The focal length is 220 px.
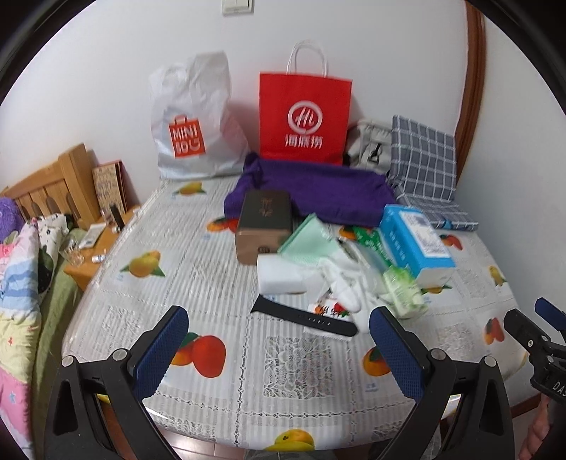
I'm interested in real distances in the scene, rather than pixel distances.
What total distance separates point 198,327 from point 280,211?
0.203 m

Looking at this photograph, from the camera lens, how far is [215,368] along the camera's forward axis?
213 millimetres

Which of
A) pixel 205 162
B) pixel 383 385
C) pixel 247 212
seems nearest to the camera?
pixel 383 385

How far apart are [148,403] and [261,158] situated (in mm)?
579

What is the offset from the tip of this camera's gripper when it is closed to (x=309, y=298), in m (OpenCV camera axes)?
(0.040, 0.037, 0.159)

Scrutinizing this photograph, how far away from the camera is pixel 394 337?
0.080m

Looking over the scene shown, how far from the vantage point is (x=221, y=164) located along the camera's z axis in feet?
1.642

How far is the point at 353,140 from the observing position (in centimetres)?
54.8

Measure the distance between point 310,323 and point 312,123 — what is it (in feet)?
1.523

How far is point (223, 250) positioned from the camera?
0.352 m

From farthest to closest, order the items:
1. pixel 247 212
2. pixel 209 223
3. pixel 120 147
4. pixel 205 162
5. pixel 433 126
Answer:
pixel 120 147, pixel 433 126, pixel 205 162, pixel 209 223, pixel 247 212

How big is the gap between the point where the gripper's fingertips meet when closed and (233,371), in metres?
0.144

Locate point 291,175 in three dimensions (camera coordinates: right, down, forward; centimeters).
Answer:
(3.0, -18.2, 54.1)

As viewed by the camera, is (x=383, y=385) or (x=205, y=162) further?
(x=205, y=162)

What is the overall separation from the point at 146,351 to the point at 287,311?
0.723 feet

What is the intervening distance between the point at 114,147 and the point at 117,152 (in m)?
0.027

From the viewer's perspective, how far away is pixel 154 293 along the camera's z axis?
0.277 meters

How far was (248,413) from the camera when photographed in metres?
0.178

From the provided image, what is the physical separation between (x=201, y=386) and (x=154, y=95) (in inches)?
22.60

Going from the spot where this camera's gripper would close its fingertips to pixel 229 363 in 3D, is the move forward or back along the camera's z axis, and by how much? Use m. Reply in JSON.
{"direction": "forward", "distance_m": 0.088}

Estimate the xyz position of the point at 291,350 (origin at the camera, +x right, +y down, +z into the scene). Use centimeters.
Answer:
(1.4, 12.3, 23.6)

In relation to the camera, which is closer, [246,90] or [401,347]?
[401,347]

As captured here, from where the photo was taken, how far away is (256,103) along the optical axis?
21.37 inches

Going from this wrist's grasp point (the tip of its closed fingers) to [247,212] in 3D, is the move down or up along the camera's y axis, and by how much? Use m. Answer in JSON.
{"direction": "up", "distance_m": 0.085}

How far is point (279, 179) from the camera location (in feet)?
1.737

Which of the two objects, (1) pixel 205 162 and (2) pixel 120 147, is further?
(2) pixel 120 147

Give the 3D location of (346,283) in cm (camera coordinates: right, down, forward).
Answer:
(8.4, 4.8, 26.5)
